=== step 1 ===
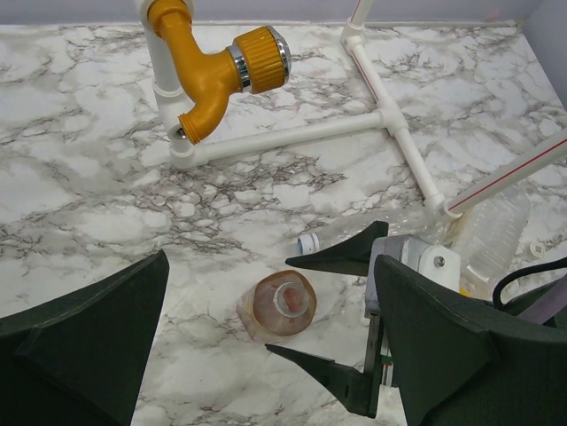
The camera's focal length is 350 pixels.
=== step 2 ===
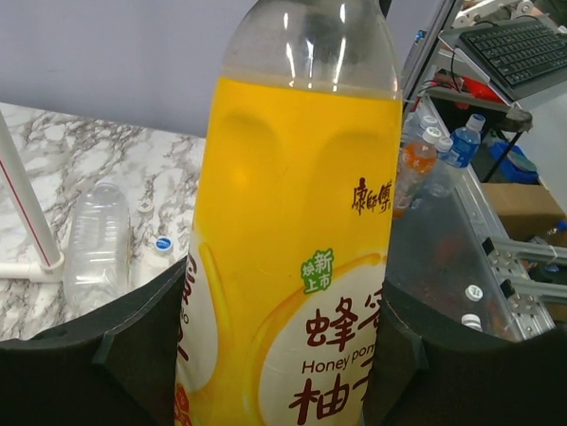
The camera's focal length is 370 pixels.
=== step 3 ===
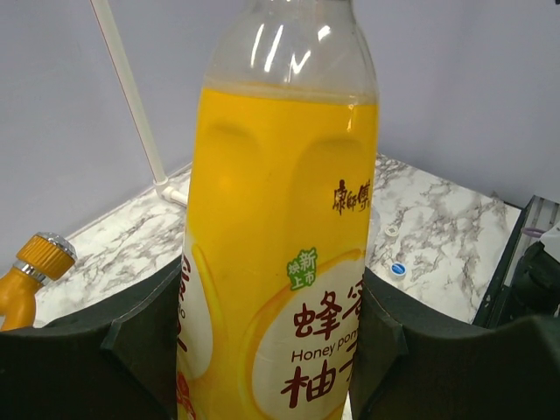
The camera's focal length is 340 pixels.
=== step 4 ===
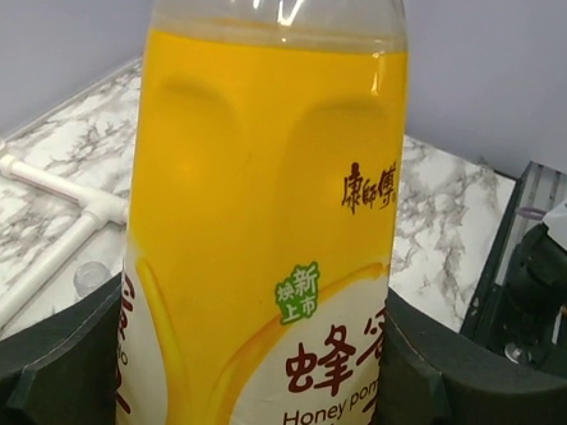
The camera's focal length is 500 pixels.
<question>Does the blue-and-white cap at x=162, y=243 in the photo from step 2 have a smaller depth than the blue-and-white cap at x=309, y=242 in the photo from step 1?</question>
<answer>nope</answer>
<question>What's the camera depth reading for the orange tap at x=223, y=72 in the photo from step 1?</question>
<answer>0.217 metres</answer>
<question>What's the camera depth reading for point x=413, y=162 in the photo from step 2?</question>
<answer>0.700 metres</answer>
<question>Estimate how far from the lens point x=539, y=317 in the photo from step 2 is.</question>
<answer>0.707 metres</answer>
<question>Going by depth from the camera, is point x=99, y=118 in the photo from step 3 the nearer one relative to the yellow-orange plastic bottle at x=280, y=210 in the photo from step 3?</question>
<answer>nope</answer>
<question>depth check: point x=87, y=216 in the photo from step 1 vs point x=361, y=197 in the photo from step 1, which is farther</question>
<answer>point x=361, y=197 in the photo from step 1</answer>
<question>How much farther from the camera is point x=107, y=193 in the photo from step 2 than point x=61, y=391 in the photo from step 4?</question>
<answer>0.589 metres</answer>
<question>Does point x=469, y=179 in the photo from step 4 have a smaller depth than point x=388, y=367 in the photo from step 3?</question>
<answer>nope</answer>
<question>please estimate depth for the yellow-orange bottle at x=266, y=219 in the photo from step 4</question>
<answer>0.079 metres</answer>
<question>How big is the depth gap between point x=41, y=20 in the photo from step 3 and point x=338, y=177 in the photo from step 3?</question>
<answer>0.444 metres</answer>
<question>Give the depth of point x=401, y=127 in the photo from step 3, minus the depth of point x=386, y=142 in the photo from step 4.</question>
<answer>0.808 metres</answer>
